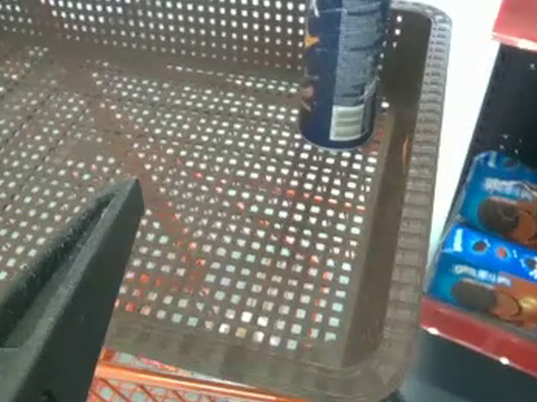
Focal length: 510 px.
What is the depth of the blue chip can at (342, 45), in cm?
34.6
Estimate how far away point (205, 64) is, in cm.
49.3
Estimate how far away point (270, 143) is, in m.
0.43
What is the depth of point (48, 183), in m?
0.40
